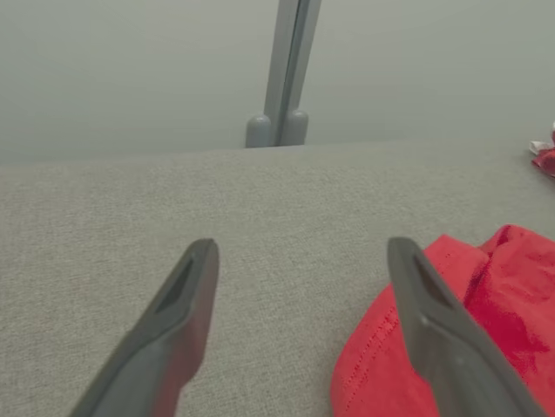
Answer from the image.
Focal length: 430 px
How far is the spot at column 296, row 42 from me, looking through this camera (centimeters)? Estimated at 64.2 cm.
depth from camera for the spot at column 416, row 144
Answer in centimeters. 46.2 cm.
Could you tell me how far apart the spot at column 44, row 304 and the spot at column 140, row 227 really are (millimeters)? My estimate is 75 mm.
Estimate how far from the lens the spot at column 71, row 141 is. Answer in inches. Depth: 24.6 in.
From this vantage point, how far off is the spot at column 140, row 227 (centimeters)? 30.2 cm.
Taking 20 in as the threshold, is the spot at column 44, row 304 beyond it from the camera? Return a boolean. false
